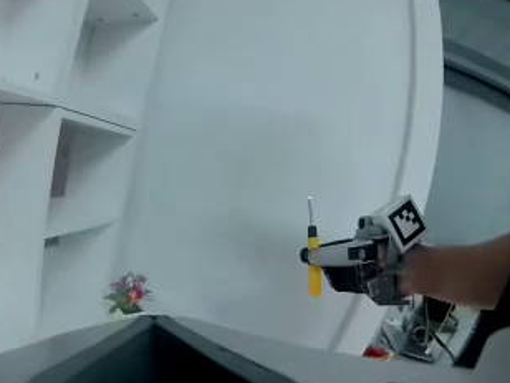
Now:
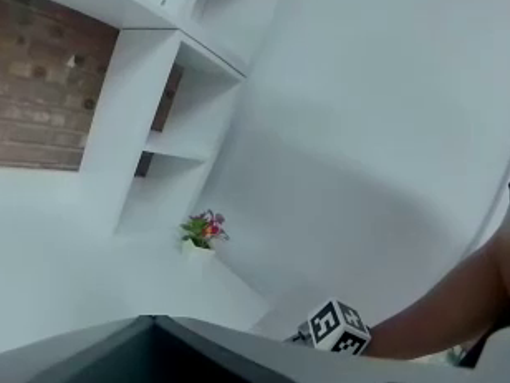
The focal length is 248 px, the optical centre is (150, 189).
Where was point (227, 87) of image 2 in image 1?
[120, 142]
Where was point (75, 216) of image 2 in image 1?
out of view
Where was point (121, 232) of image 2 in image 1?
[47, 318]
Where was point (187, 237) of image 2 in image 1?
[115, 308]
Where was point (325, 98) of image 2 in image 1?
[217, 134]
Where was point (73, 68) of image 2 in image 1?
out of view
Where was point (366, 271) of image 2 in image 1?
[290, 282]
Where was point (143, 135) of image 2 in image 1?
[41, 223]
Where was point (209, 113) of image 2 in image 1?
[107, 172]
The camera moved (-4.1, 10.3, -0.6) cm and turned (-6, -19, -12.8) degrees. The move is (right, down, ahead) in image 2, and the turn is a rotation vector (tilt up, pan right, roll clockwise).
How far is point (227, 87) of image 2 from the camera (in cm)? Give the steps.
Match in image 1: (120, 142)
Lens distortion: too large to triangulate
Depth by eye: about 67.5 cm
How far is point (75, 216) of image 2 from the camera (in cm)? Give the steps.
Match in image 1: out of view, so can't triangulate
Depth by eye: about 67.0 cm
